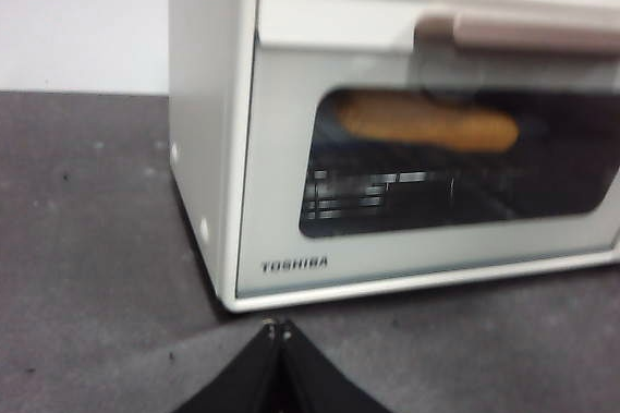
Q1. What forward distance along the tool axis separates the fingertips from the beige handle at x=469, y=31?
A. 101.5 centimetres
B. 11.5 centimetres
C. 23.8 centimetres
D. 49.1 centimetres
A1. B. 11.5 centimetres

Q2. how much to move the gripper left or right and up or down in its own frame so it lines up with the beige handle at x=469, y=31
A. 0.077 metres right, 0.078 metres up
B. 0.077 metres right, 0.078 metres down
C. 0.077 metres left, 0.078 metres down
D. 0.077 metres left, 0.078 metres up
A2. A. 0.077 metres right, 0.078 metres up

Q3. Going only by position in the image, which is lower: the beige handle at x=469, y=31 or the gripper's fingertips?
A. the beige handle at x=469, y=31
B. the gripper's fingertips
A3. B. the gripper's fingertips

